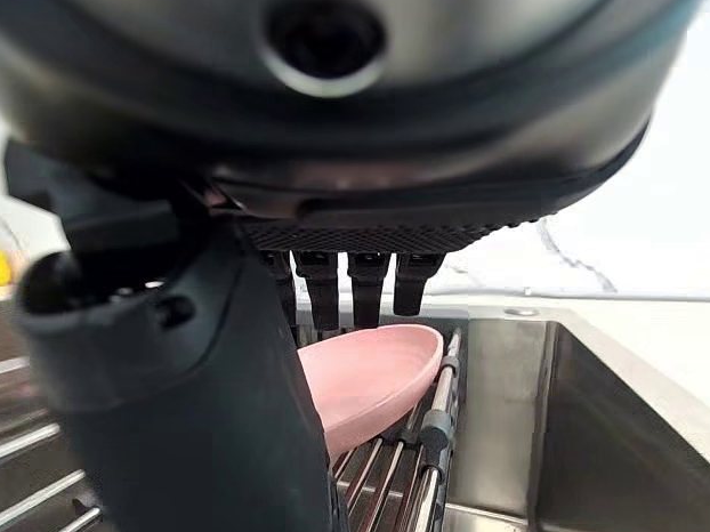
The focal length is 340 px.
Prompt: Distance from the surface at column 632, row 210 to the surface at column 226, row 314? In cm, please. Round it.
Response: 48

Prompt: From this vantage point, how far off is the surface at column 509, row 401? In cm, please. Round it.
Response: 33

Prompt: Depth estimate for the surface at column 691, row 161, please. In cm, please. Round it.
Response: 37

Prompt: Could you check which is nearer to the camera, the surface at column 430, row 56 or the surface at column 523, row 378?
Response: surface at column 430, row 56

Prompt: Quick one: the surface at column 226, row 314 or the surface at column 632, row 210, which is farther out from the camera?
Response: surface at column 632, row 210

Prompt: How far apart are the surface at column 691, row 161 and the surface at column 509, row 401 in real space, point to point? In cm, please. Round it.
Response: 32

